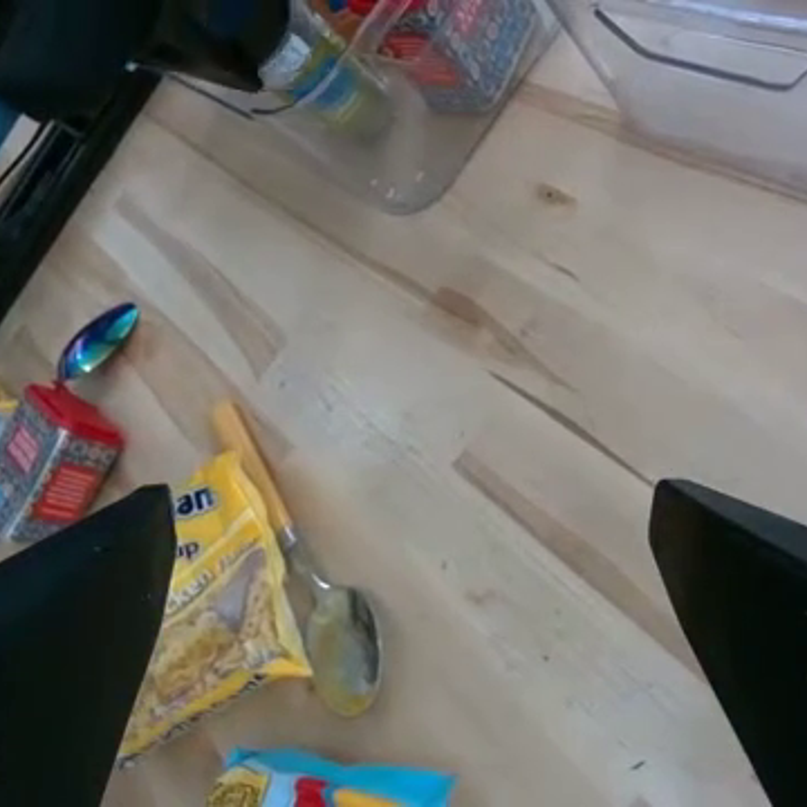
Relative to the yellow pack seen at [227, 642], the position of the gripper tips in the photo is higher.
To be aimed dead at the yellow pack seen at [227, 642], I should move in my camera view down.
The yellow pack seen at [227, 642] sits 0.31 metres from the camera.
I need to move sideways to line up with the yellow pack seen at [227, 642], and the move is 0.07 metres left.
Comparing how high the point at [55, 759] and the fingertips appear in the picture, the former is lower.
